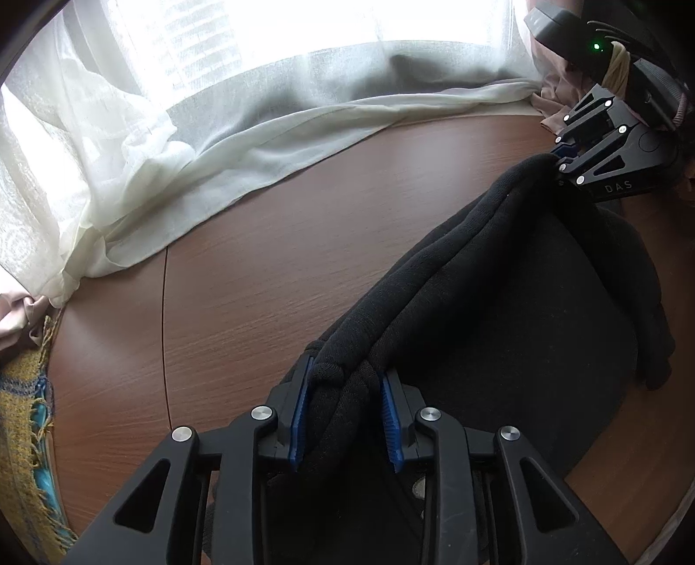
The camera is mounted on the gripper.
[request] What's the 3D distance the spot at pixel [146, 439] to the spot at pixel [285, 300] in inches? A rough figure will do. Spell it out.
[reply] seven inches
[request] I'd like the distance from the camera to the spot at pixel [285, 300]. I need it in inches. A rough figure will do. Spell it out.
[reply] eight inches
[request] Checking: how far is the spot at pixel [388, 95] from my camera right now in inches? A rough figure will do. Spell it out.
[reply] twelve inches
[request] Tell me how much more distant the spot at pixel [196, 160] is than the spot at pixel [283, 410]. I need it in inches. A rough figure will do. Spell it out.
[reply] eight inches
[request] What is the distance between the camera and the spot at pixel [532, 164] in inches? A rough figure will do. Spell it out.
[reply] five inches
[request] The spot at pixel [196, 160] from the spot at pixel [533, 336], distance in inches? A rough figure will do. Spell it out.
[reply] sixteen inches
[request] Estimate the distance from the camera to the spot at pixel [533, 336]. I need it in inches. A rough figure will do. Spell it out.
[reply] six inches
